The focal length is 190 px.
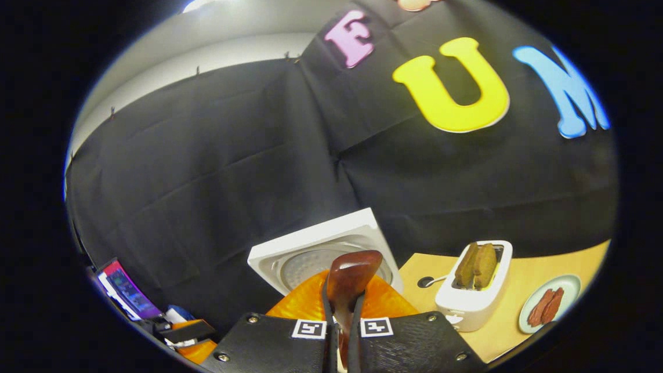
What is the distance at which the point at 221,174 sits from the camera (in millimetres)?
797

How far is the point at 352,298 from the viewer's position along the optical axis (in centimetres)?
8.6

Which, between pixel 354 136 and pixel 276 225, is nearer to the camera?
pixel 354 136

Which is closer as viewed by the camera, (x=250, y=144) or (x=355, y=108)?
(x=355, y=108)

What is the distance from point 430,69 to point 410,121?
0.680 ft

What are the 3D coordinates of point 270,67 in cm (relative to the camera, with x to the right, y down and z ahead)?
(-35.8, -76.8, 80.6)

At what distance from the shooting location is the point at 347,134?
68.4 centimetres

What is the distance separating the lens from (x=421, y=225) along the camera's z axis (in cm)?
56.5

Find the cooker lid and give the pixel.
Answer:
(316, 251)

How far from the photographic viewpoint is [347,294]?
0.281 feet

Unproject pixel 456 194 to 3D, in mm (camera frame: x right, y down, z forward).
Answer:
(380, 26, 474)

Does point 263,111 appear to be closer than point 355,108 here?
No

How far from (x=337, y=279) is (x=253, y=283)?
102.4 centimetres

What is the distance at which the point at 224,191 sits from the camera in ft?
2.622

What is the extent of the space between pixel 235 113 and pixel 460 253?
4.066 ft

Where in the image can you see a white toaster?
(475, 286)

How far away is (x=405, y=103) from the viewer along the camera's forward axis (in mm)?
497

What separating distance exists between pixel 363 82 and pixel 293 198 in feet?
2.071

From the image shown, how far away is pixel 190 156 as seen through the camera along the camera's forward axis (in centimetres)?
71.0
